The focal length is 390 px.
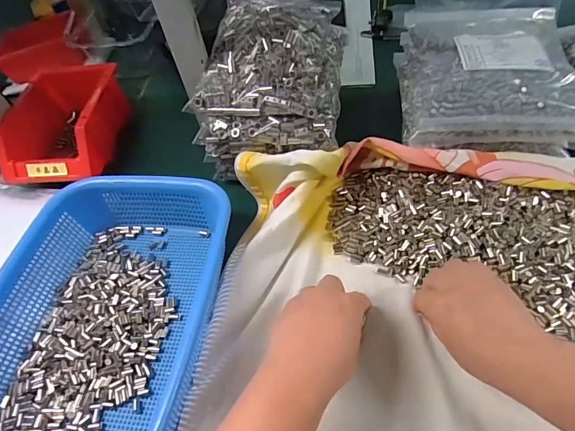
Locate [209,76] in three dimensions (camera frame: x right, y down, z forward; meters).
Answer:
(-0.088, -0.157, 0.449)

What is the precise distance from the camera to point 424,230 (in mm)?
416

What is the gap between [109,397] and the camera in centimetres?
35.3

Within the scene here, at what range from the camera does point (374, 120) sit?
0.617m

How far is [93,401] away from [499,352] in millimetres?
344

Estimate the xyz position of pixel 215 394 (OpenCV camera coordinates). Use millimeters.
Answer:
(-64, 160, 344)

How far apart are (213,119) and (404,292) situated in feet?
0.926

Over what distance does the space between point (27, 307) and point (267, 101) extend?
12.64 inches

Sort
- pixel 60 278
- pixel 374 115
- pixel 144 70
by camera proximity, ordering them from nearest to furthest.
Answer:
pixel 60 278, pixel 374 115, pixel 144 70

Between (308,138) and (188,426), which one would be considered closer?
(188,426)

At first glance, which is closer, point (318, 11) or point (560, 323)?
point (560, 323)

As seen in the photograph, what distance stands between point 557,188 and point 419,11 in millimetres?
303

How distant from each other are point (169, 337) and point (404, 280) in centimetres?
24.9

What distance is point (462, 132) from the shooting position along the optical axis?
1.467 feet

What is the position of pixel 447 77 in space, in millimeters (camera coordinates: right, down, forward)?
(181, -155, 436)

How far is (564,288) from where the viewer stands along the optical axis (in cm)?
36.9

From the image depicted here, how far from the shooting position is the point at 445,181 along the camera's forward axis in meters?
0.443

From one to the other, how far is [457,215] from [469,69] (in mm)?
168

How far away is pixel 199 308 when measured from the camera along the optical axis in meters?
0.406

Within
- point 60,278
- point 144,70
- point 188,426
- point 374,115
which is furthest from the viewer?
point 144,70

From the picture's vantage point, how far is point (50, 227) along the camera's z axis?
42.2 cm

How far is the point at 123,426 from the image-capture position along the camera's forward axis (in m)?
0.340

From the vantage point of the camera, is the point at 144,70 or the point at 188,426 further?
the point at 144,70
